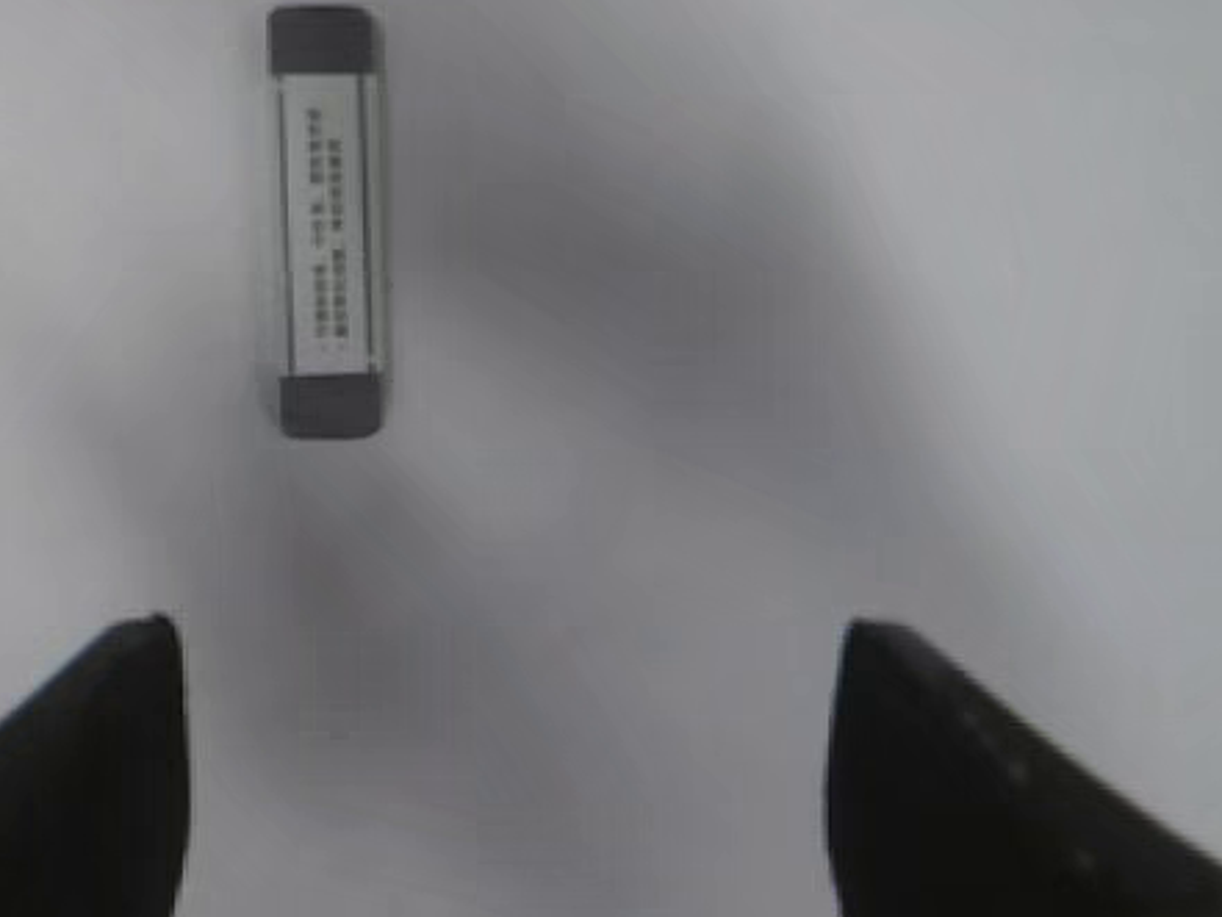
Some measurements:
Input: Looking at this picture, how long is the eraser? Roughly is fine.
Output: 0.06 metres
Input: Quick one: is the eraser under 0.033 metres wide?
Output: yes
